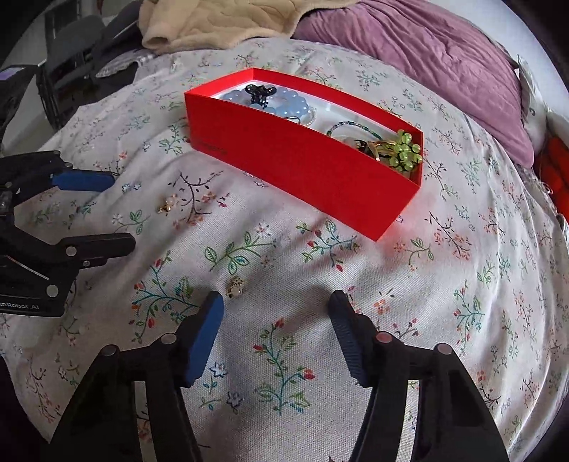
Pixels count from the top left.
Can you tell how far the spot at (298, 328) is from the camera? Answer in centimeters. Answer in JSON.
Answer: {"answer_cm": 11.0}
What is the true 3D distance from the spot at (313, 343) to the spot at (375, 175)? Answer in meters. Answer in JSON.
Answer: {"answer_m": 0.098}
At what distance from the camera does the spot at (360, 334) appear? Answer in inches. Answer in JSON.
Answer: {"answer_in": 3.1}
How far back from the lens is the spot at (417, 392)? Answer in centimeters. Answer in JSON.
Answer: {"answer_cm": 8.8}
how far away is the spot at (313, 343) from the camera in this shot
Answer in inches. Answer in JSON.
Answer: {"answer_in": 4.1}
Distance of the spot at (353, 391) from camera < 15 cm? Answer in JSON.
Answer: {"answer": true}
